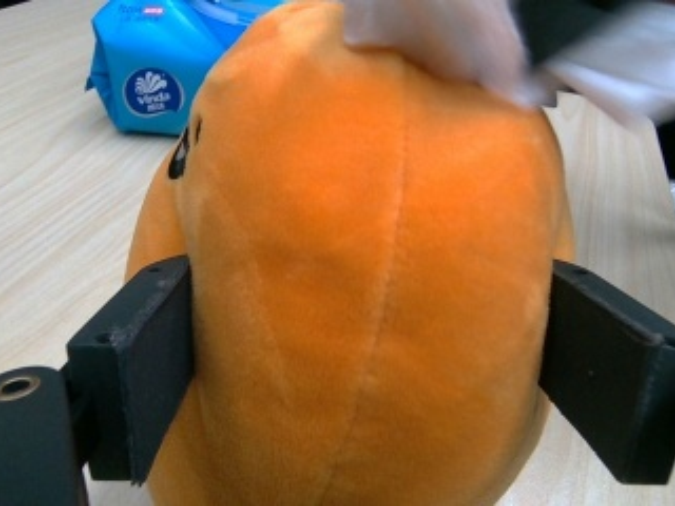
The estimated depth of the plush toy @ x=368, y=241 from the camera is 7 cm.
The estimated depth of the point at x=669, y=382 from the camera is 7 cm.
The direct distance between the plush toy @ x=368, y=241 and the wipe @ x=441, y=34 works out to 4 cm.
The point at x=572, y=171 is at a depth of 30 cm.
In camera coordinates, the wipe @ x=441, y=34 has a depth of 8 cm.
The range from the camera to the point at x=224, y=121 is 8 cm.
